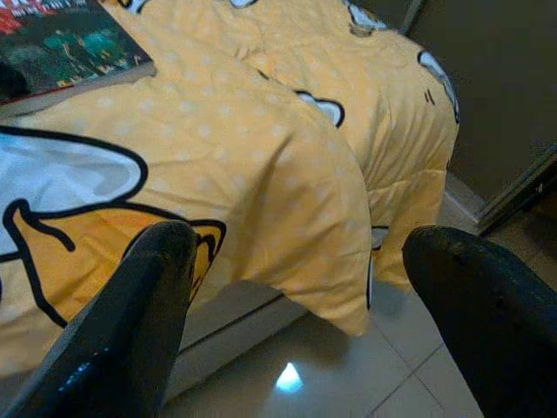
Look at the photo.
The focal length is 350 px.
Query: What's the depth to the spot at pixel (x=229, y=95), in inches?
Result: around 12.7 in
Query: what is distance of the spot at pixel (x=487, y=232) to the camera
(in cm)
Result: around 117.2 cm
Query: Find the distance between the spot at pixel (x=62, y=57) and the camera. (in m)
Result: around 0.290 m
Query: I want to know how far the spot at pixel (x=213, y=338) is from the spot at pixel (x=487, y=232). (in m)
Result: around 1.025 m
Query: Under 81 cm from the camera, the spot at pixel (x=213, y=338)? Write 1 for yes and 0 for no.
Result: 1
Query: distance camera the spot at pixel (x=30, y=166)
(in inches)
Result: around 9.9 in
